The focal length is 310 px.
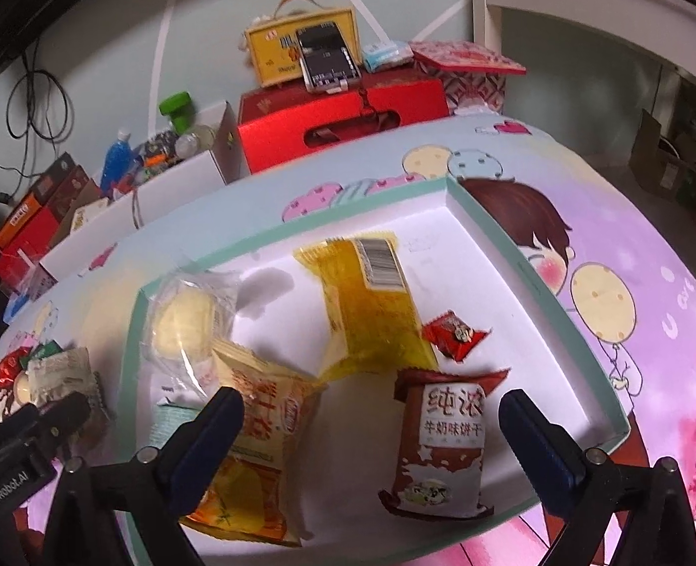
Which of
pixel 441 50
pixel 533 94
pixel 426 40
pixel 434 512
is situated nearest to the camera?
pixel 434 512

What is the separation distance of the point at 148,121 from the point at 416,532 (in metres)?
0.826

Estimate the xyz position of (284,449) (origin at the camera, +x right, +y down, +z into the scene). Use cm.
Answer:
(-3.1, 7.7, 12.6)

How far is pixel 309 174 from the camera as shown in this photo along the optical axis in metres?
0.340

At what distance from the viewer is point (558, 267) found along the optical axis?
18.9 cm

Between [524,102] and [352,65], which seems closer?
[352,65]

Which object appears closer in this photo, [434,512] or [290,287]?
[434,512]

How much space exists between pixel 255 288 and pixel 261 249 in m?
0.032

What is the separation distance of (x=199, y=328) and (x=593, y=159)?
4.909 feet

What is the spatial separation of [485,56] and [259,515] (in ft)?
2.361

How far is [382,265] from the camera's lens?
6.84 inches

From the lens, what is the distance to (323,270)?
0.190 m

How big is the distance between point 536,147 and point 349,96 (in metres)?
0.275

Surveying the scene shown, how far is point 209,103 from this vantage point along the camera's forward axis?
559mm

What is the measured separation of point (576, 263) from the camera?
0.187 metres

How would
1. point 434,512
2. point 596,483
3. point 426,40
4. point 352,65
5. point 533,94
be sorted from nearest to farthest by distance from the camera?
point 596,483, point 434,512, point 352,65, point 426,40, point 533,94

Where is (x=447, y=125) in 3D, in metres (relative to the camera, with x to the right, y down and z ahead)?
(0.128, -0.212, 0.355)

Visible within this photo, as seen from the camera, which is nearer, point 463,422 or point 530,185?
point 463,422

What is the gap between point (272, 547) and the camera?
0.120 metres

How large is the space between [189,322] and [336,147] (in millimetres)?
289

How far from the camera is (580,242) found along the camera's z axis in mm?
198

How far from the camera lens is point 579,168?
0.860ft

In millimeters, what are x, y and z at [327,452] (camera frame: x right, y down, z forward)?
(-13, 94, 152)
